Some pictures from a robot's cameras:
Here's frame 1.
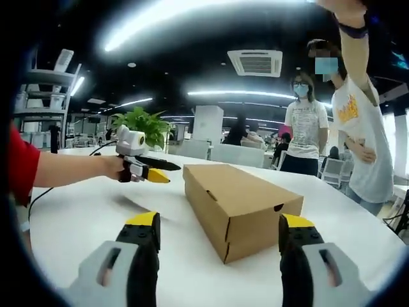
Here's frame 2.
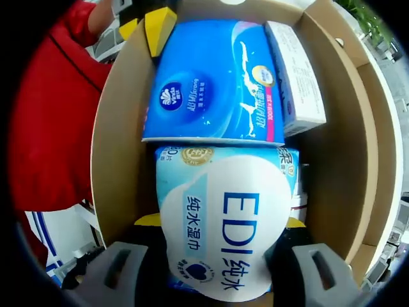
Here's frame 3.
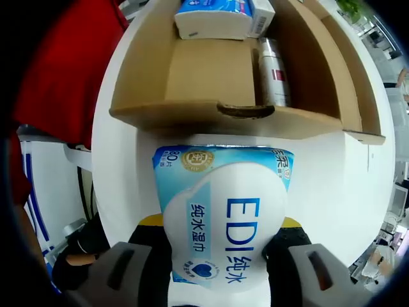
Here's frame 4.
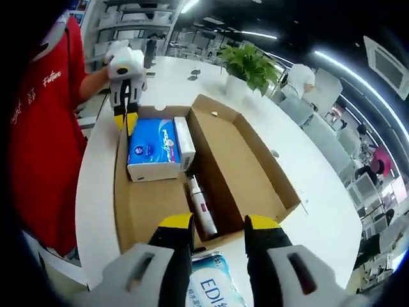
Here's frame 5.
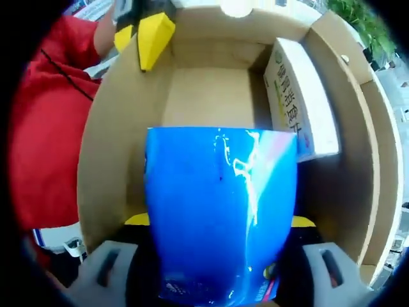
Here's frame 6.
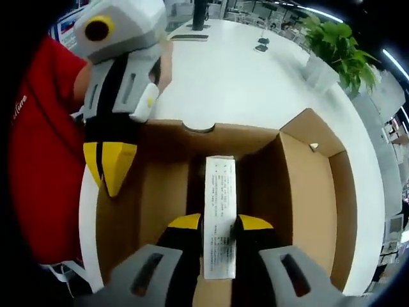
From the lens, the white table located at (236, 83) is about 284 mm away.
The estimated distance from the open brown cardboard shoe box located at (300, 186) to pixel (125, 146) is 149 mm.
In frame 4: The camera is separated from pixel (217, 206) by 204 mm.
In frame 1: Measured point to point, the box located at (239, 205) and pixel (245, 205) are 7 mm apart.
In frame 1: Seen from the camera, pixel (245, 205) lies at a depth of 162 mm.
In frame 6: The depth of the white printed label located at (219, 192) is 125 mm.
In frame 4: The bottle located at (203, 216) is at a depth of 203 mm.
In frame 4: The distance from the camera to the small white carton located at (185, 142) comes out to 254 mm.
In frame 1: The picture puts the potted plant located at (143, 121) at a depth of 621 mm.
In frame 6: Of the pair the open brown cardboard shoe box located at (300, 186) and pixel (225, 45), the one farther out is pixel (225, 45).
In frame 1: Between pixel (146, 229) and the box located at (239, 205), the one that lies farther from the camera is the box located at (239, 205).
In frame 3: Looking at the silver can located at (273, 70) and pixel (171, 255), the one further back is the silver can located at (273, 70).
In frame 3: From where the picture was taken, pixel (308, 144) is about 151 mm away.
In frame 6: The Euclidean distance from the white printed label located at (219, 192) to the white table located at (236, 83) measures 264 mm.
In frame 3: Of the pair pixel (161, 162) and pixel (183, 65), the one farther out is pixel (183, 65).
